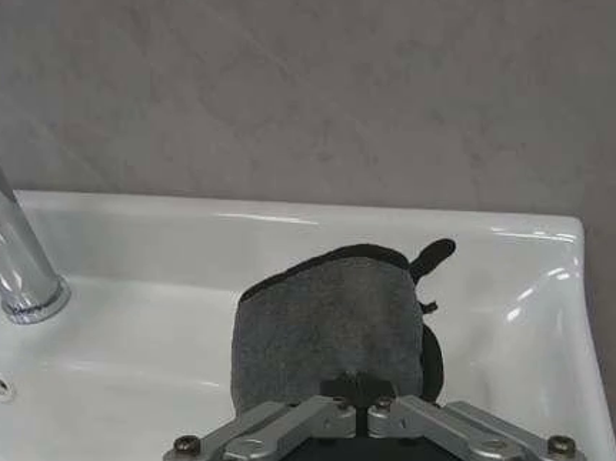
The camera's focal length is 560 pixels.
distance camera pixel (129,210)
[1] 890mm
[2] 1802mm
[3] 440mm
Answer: [3] 440mm
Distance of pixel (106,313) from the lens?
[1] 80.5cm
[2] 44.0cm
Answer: [2] 44.0cm
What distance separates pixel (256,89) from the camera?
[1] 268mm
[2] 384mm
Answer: [2] 384mm
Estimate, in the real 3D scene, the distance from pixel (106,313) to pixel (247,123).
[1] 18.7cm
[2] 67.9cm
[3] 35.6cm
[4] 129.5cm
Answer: [1] 18.7cm
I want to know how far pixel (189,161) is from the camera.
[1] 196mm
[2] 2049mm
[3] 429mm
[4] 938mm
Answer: [3] 429mm
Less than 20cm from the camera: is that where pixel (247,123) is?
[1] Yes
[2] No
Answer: [2] No
